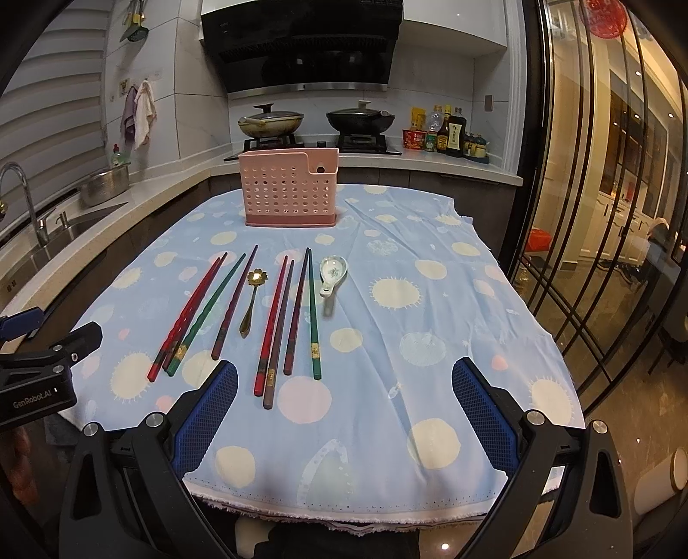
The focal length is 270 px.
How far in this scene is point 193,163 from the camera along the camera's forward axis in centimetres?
94.6

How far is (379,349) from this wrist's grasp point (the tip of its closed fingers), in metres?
0.136

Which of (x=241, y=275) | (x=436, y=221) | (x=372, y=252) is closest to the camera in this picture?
(x=241, y=275)

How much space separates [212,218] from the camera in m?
0.545

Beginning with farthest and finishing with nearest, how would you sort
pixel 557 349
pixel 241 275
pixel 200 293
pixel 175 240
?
pixel 175 240, pixel 241 275, pixel 200 293, pixel 557 349

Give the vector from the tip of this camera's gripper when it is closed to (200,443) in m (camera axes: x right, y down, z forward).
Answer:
(-0.052, 0.017, -0.058)

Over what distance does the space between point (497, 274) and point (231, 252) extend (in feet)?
1.449

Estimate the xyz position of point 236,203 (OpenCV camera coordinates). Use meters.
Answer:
(-0.282, -0.223, 0.625)

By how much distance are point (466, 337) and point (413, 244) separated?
0.219 metres

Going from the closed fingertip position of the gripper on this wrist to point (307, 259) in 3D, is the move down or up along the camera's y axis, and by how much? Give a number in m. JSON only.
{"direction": "up", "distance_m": 0.081}

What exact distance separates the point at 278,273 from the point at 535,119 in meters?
1.237

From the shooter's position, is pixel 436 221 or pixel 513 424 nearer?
pixel 513 424

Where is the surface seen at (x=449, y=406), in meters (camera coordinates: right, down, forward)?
(0.090, 0.102, 0.204)

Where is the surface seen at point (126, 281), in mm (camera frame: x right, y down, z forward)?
(-378, -14, 344)

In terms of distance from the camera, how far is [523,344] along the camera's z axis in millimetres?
258

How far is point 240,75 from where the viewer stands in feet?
3.254

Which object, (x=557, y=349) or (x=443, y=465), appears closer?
(x=443, y=465)

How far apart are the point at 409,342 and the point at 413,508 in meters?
0.165

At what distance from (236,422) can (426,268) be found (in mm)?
321

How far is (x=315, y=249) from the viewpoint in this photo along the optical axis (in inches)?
16.73

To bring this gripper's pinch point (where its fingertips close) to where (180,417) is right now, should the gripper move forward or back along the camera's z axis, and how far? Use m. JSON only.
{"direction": "back", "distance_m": 0.061}

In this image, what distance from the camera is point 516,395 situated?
205mm

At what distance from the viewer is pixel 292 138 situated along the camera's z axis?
47.17 inches

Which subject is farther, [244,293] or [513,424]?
[244,293]

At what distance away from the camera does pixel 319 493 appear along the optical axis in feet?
0.483

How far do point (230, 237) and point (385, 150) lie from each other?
85.5cm

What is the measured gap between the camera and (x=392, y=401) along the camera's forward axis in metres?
0.211
